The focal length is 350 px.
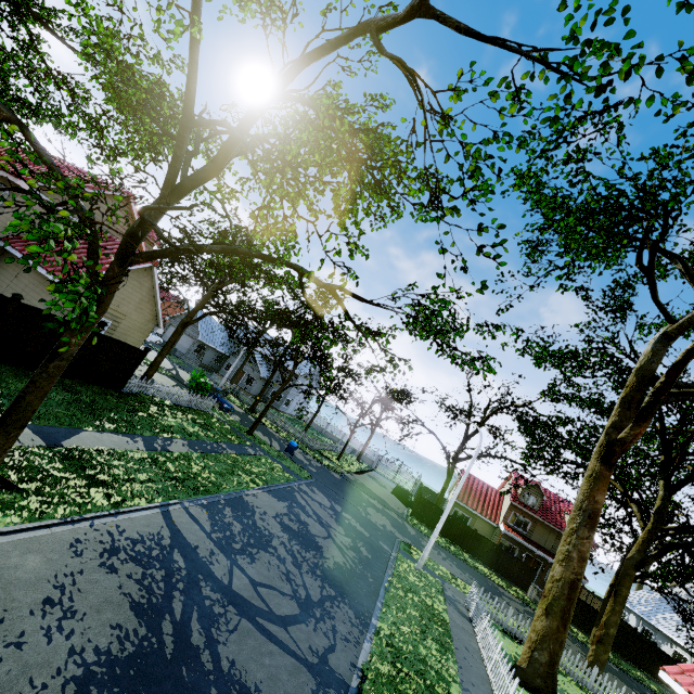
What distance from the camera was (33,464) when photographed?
8445 mm

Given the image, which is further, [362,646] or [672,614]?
[672,614]

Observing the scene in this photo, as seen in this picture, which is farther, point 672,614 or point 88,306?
point 672,614

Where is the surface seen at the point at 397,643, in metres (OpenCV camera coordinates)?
(1.53, 9.01, 10.55)

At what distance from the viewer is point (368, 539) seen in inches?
746

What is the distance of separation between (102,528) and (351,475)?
31.1m

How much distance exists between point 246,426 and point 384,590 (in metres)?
18.3

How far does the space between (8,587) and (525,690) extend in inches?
623

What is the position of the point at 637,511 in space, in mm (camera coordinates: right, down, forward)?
(17502, 9913, 20938)

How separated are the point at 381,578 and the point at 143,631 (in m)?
11.2

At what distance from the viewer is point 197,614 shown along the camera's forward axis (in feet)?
23.7

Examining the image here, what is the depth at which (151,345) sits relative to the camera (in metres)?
41.9

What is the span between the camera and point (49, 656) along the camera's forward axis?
4957 millimetres

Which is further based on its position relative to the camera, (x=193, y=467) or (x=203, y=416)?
(x=203, y=416)

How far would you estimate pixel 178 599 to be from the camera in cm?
732

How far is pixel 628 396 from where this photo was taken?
15.4m

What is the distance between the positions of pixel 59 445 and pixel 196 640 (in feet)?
22.7

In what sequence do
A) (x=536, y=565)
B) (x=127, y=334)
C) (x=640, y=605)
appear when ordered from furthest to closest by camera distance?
(x=640, y=605) > (x=536, y=565) > (x=127, y=334)

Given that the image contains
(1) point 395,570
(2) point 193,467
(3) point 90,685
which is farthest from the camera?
(1) point 395,570

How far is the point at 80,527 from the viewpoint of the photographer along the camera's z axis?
768cm

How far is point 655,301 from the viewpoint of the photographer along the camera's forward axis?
56.1 ft

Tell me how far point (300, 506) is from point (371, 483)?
24206 mm

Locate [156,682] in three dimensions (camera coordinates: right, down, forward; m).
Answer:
(-3.00, 5.29, 5.47)
